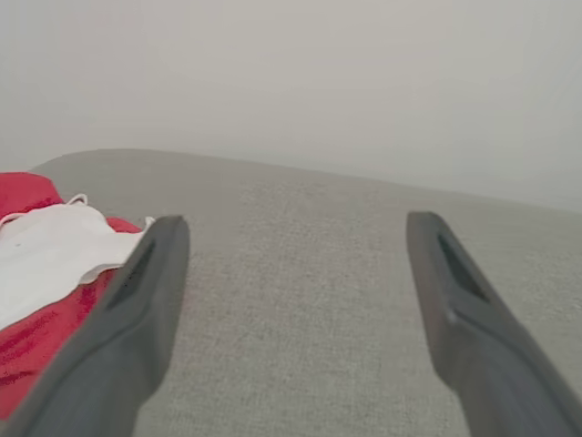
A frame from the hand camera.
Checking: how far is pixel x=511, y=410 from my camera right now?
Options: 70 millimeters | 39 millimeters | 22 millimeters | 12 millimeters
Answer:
70 millimeters
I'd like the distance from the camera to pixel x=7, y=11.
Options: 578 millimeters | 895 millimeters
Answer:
578 millimeters
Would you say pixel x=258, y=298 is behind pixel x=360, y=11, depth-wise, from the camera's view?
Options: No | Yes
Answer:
No
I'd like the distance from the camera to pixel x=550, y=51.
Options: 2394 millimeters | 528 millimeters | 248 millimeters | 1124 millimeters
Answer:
528 millimeters
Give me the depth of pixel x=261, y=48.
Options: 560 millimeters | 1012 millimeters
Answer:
560 millimeters
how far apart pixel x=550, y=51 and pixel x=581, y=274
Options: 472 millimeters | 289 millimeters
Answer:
289 millimeters
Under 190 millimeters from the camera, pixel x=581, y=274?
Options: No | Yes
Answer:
No
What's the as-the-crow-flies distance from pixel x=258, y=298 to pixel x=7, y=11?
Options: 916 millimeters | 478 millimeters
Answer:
478 millimeters
